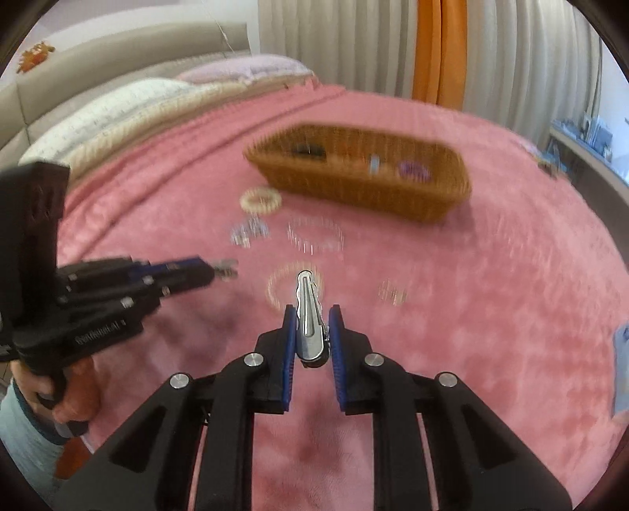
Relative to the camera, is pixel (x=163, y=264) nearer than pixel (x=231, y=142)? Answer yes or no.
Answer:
Yes.
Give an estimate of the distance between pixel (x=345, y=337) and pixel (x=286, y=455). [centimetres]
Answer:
9.7
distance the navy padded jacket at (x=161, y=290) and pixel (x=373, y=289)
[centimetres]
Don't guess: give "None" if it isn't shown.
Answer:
None
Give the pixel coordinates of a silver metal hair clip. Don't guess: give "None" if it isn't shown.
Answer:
(x=309, y=314)
